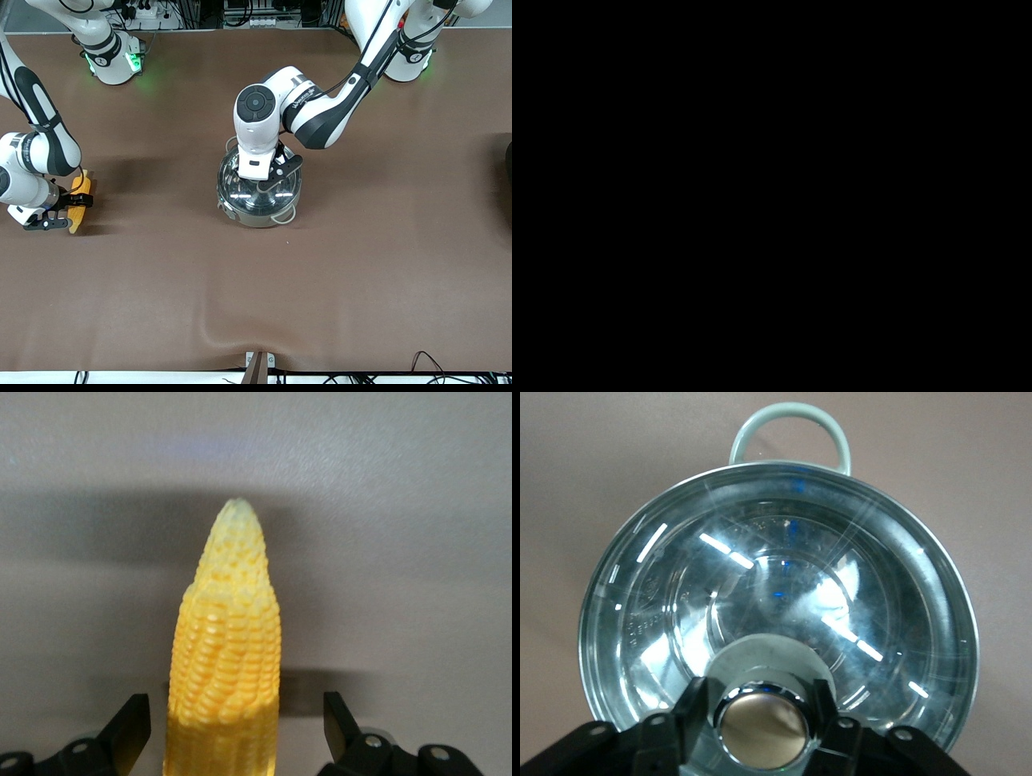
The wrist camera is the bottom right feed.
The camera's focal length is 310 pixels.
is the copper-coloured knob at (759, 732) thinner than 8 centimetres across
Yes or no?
yes
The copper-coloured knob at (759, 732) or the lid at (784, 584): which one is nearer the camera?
the copper-coloured knob
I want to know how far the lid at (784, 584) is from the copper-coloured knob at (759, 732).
12.9 centimetres
